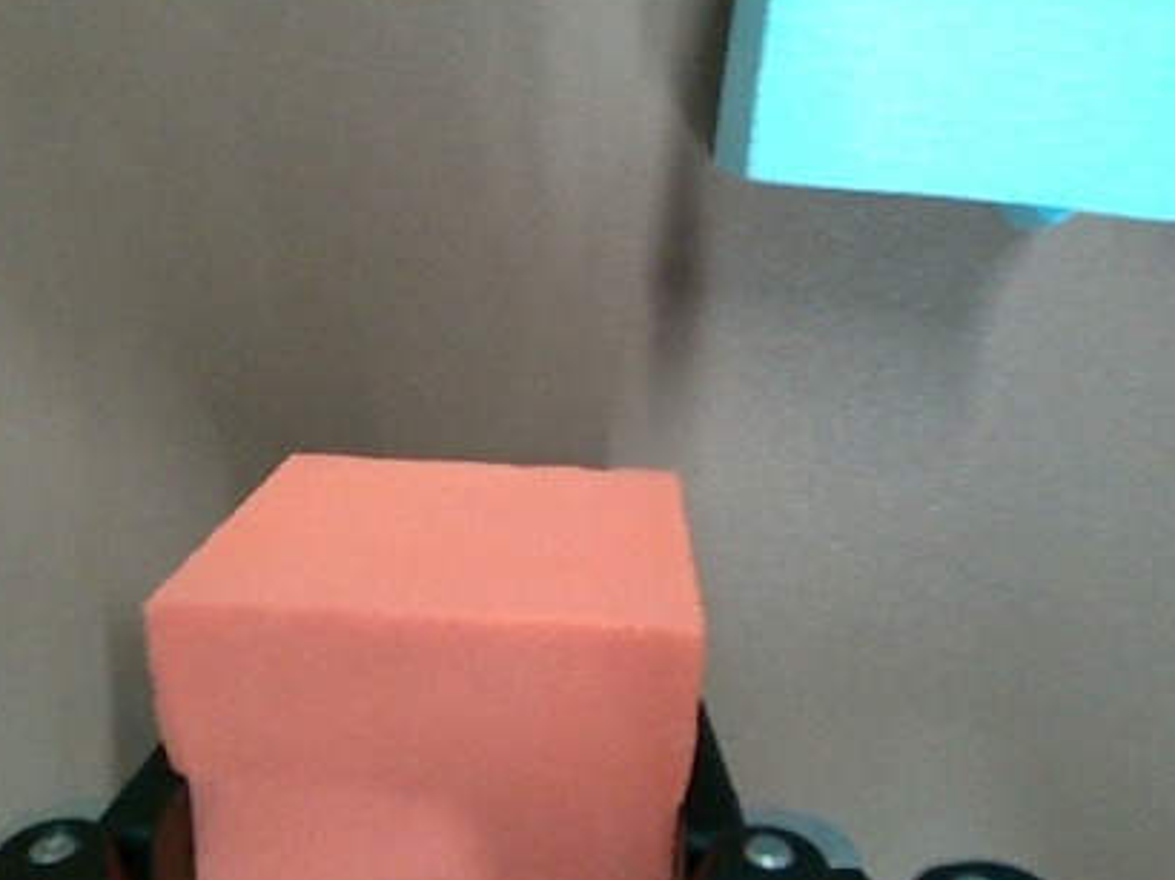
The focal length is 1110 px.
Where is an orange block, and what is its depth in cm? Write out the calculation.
Pixel: (431, 666)
Edges: (167, 746), (692, 746)
Size in the image = 692 - 167 = 525 px
Actual size ~ 5.8 cm
Distance = focal length * actual size / size in the image = 1110 * 5.8 / 525 = 12.3 cm
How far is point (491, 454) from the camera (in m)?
0.22
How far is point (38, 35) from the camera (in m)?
0.22
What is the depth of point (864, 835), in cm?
22.9
